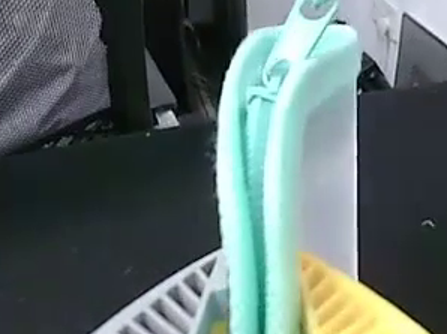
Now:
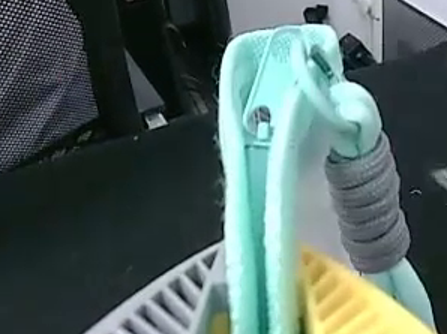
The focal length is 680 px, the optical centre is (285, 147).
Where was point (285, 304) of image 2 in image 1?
moved
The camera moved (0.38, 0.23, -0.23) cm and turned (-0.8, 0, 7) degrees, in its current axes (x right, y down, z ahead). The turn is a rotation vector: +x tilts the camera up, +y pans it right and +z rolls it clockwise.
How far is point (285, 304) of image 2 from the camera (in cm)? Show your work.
In image 1: it moved, so can't triangulate
Depth by eye ≈ 10.7 cm
